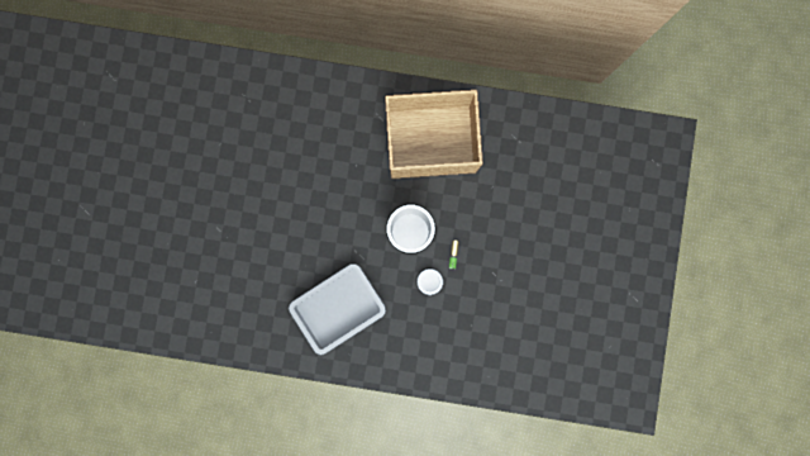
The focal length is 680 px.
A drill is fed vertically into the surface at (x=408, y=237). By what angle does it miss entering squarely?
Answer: 0°
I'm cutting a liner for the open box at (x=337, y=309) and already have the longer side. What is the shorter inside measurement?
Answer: 3.1 inches
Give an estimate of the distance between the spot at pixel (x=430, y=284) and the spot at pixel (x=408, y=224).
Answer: 4.0 inches
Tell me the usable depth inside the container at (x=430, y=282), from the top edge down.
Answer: 0.5 inches
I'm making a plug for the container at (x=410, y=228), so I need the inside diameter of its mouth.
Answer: 2.4 inches
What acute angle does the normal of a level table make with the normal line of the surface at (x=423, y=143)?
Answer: 0°
